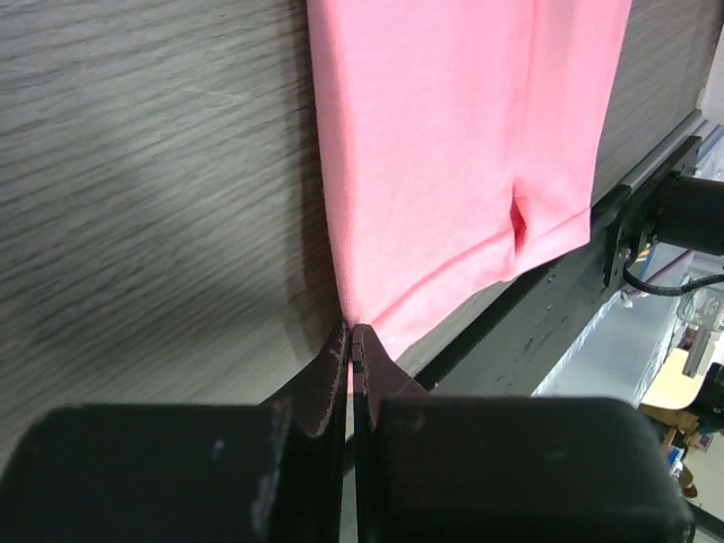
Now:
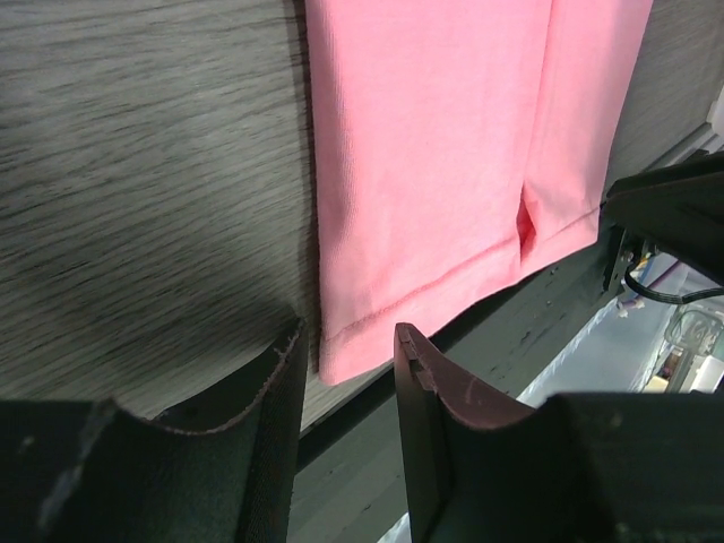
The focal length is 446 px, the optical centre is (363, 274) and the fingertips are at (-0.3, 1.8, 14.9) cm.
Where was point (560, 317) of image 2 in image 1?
[562, 319]
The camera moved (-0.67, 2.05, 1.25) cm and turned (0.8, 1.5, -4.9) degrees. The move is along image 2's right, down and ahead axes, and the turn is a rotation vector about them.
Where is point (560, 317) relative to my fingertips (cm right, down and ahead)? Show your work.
Same point in image 1: (562, 319)
Lens distortion: small
Corrected for the turn = (562, 319) rotated by (-0.8, -1.5, 4.9) degrees = (544, 341)
Shift in y = 341 - 317 = 24 px
Pixels from centre = 341 - 274 = 67 px
Depth = (focal length * move down - pixels from centre * move ahead) / shift = (446 * 2.05 - 67 * 1.25) / 24 = (914.3 - 83.75) / 24 = 830.55 / 24 = 34.6 cm
Right of the camera = (x - centre x) * depth / focal length = (560 - 363) * 34.6 / 446 = 15.3 cm
Down from the camera = (y - centre y) * depth / focal length = (317 - 274) * 34.6 / 446 = 3.3 cm
From the fingertips = (right, down, depth) - fingertips = (15.3, 3.3, 34.6) - (-0.3, 1.8, 14.9) = (15.6, 1.5, 19.7) cm
Is that point where the fingertips would close? no
